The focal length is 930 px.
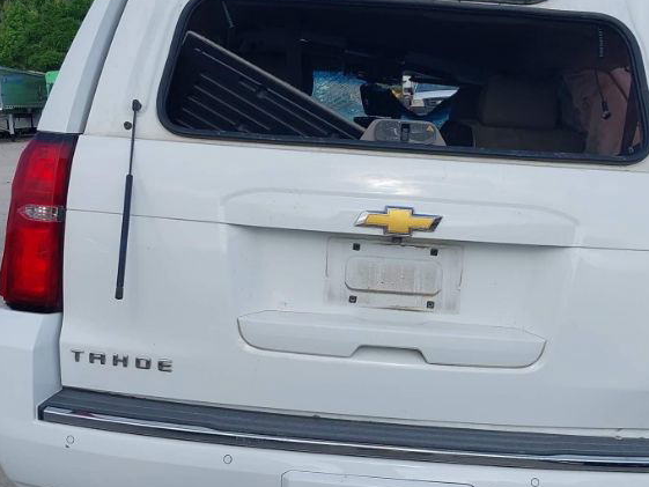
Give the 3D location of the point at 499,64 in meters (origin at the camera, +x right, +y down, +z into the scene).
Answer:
(0.81, -0.83, 4.26)

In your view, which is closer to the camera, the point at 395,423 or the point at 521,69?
the point at 395,423

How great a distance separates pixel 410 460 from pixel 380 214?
65cm

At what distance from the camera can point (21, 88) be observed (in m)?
33.4

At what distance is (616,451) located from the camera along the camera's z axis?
8.08ft

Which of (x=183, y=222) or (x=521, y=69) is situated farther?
(x=521, y=69)

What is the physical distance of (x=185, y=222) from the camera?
2555mm

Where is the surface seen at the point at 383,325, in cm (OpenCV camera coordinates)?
(16, 22, 256)

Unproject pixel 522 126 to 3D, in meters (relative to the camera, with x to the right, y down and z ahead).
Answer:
(0.77, -0.46, 3.62)

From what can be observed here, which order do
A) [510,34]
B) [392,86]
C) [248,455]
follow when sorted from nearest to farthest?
[248,455], [510,34], [392,86]

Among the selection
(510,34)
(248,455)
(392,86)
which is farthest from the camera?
(392,86)

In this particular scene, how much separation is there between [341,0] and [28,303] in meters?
1.26

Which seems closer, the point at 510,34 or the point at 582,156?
the point at 582,156

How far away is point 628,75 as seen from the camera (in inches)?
120

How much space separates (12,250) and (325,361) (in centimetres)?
95

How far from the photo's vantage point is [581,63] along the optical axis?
3710mm

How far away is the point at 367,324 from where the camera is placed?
2.56m

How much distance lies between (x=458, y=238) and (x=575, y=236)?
311 mm

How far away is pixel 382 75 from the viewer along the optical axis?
494 centimetres

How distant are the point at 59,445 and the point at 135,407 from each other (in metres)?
0.22

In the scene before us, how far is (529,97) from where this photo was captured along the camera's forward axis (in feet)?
12.1

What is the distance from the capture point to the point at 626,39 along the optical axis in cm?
270

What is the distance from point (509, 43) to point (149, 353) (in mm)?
2167
